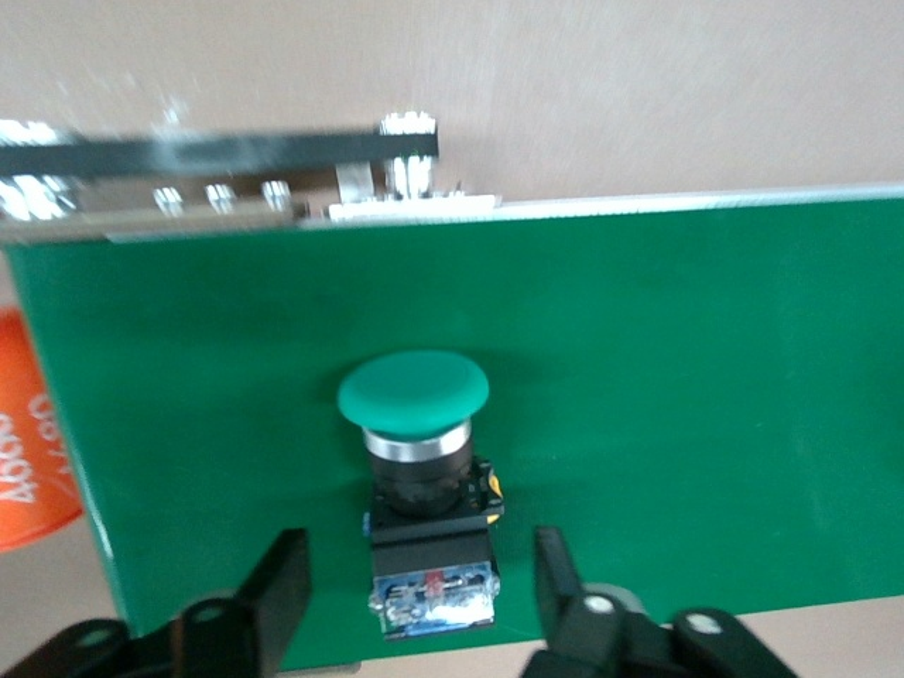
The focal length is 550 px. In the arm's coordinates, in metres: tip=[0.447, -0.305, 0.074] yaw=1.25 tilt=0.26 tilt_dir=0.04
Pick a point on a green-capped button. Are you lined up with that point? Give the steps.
Green-capped button: pixel (410, 394)
Going straight down, the gripper lands at: (422, 552)
Error right in the image ≈ -0.002 m
Error up in the image ≈ 0.052 m
Image right, in the arm's axes = (cos(yaw), sin(yaw)) = (cos(1.25), sin(1.25)) = (0.315, 0.949)
Image up, in the arm's axes = (-sin(yaw), cos(yaw)) = (-0.949, 0.315)
Move = error right · image right + error up · image up = -0.002 · (0.315, 0.949) + 0.052 · (-0.949, 0.315) = (-0.050, 0.014) m
New position = tip + move = (0.447, -0.305) + (-0.050, 0.014) = (0.397, -0.291) m
Length of the move = √((-0.050)² + 0.014²) = 0.052 m
Lined up (within 0.02 m)? 0.052 ≥ 0.02, so no
